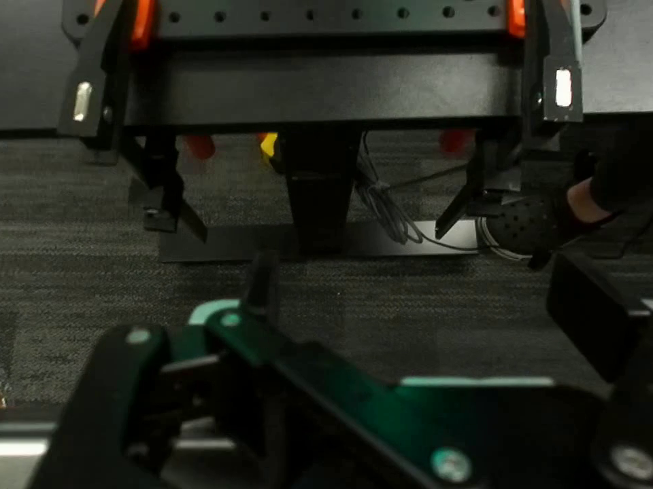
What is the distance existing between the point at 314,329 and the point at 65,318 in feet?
1.765

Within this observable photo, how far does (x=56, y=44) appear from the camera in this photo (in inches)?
12.64

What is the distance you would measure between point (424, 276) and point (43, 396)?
827 mm

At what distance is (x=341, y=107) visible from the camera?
0.992ft

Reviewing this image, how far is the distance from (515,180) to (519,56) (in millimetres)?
76

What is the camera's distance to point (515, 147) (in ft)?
0.941

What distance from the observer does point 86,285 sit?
3.567 feet

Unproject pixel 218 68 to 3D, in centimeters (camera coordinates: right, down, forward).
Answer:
(-6.7, -10.9, 31.0)

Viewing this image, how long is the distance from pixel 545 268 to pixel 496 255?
106mm

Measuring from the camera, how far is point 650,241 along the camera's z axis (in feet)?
3.432

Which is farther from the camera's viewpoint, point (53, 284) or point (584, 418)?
point (53, 284)

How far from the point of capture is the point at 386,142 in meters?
1.123

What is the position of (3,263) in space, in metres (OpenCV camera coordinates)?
(-0.717, 0.043, 1.109)

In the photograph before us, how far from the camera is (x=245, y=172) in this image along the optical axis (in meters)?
1.123

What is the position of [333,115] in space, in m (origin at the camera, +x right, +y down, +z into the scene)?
(0.004, -0.078, 0.302)

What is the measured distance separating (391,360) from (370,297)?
5.20 inches

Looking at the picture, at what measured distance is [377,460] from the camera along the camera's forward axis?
0.237 ft

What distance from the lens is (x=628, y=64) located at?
303 millimetres

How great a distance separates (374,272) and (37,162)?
82.6 cm

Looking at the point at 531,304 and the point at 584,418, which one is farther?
the point at 531,304

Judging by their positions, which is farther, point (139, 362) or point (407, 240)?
point (407, 240)
